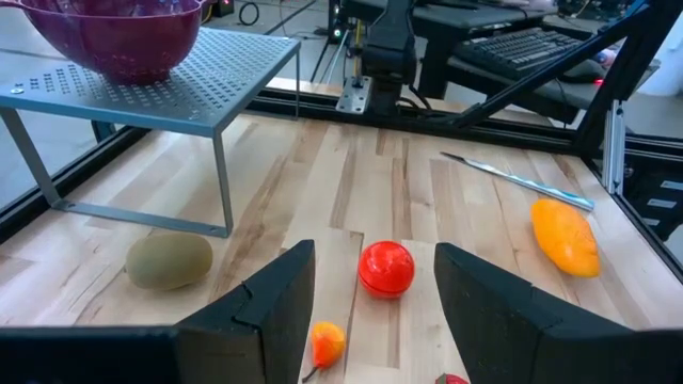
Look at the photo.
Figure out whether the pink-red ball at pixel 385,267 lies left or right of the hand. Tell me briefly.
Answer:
Right!
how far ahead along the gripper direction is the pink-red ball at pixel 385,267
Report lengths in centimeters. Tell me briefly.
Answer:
Something like 18.0 centimeters.
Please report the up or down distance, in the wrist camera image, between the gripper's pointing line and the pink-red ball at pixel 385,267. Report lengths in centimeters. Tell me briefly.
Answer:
It's 11.5 centimeters down.
